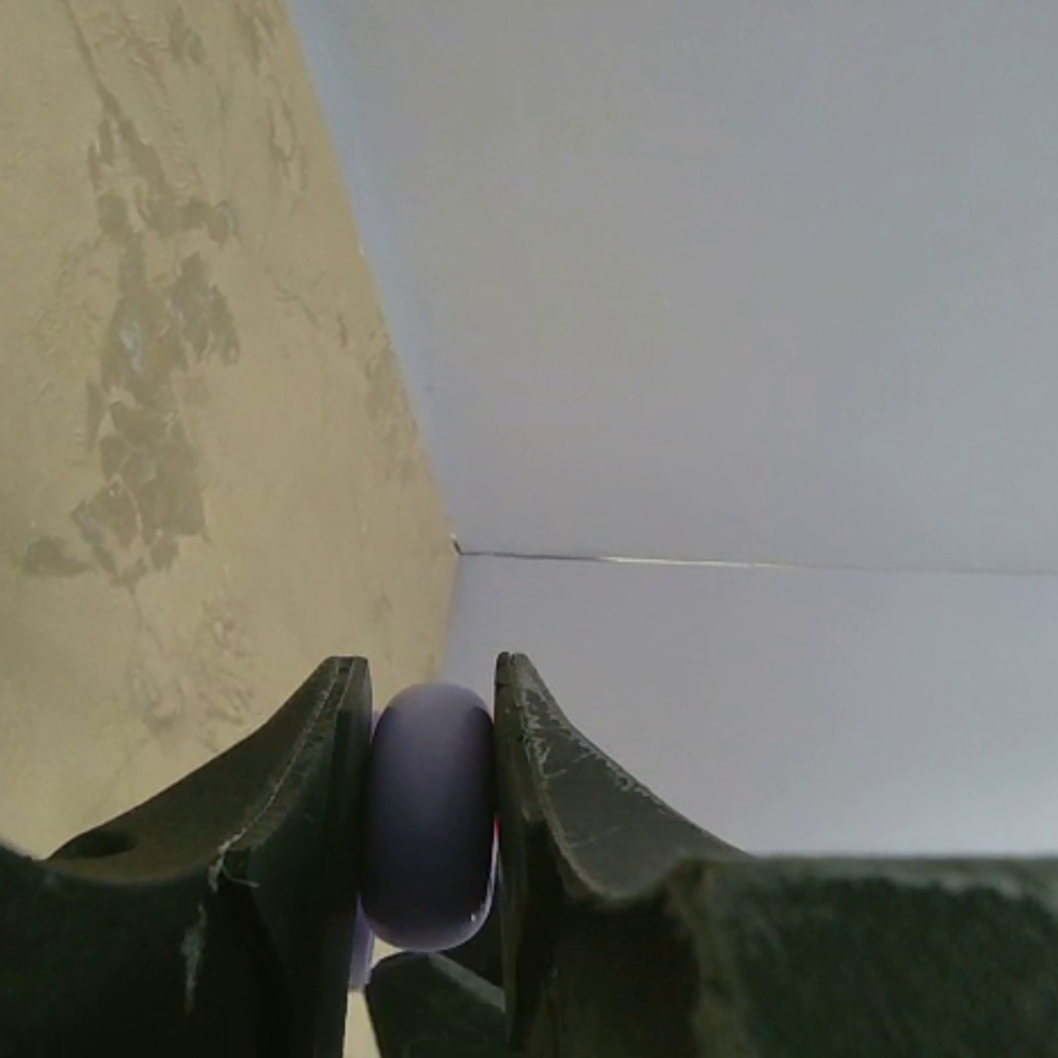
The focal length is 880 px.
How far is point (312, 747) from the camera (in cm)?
9.9
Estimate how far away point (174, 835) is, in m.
0.075
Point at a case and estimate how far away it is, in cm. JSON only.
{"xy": [431, 817], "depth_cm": 12.2}
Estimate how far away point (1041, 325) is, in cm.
61.8
